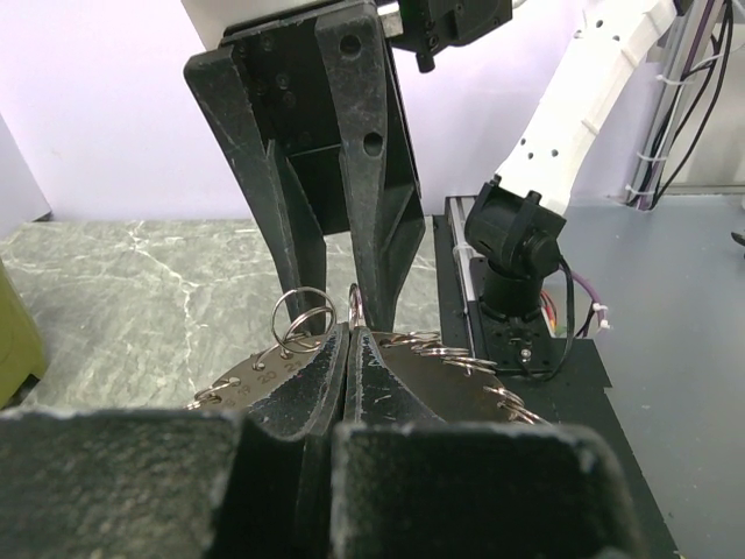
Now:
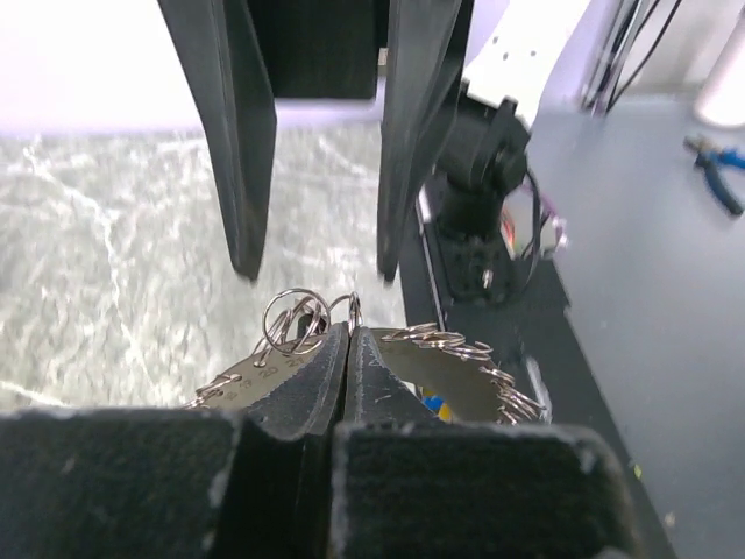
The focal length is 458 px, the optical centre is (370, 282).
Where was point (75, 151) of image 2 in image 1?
[169, 234]
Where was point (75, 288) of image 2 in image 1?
[154, 345]
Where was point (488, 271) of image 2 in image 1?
[526, 350]
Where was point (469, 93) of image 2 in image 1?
[500, 186]
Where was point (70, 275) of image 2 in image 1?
[152, 334]
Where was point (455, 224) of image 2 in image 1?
[495, 304]
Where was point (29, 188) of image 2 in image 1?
[129, 261]
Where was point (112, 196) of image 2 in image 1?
[194, 270]
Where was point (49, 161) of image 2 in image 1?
[148, 241]
